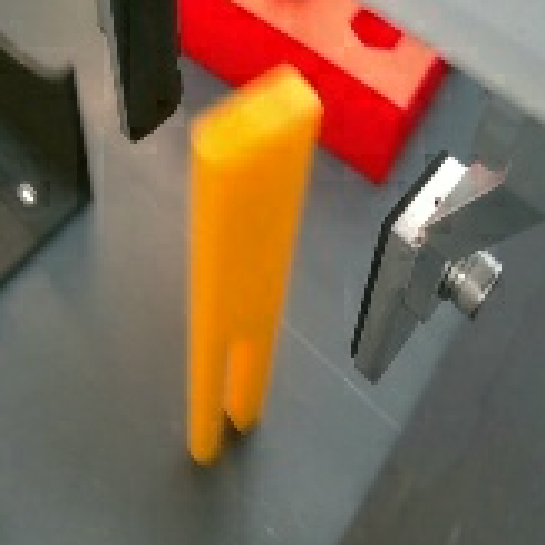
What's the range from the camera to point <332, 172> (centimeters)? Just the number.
36.0
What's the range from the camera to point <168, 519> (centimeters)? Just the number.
23.8
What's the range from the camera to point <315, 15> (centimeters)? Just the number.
35.4
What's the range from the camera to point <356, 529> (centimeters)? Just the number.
23.8
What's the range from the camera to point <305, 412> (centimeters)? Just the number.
27.4
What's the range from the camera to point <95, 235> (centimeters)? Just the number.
30.9
